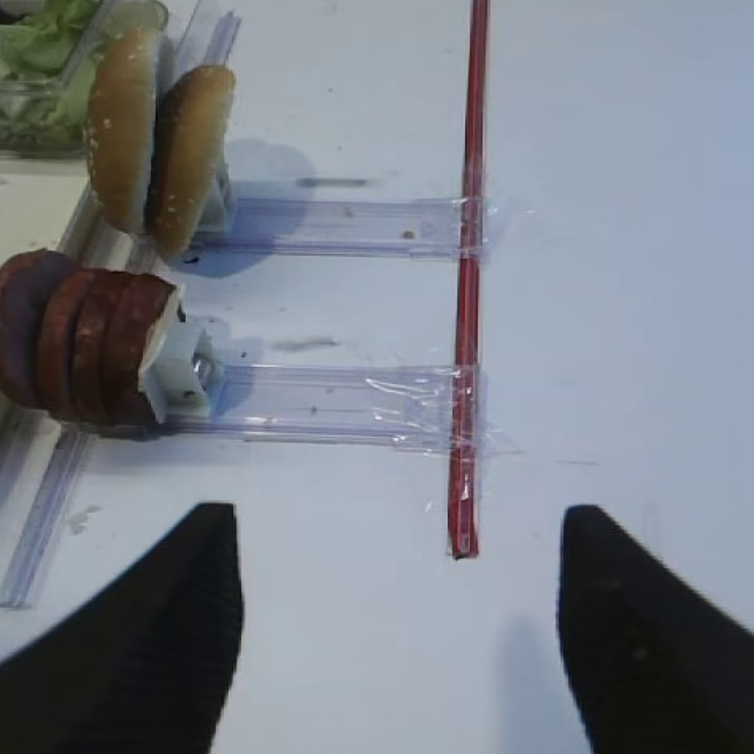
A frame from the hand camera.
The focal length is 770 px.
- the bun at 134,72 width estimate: 3cm
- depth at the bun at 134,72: 32cm
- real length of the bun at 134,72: 8cm
